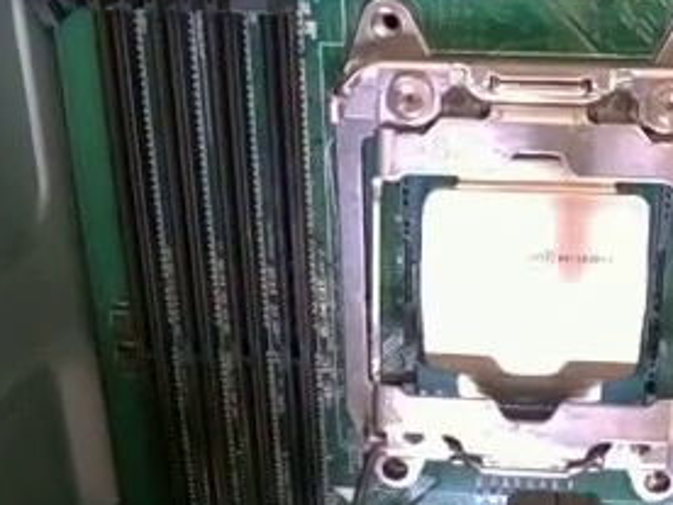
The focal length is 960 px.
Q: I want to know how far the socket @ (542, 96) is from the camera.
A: 6.6 inches
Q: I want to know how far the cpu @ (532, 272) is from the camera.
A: 7.0 inches
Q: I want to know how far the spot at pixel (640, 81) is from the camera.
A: 6.4 inches
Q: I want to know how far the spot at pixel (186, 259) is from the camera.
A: 7.7 inches
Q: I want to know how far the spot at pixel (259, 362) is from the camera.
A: 8.0 inches
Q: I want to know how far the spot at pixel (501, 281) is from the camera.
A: 7.1 inches
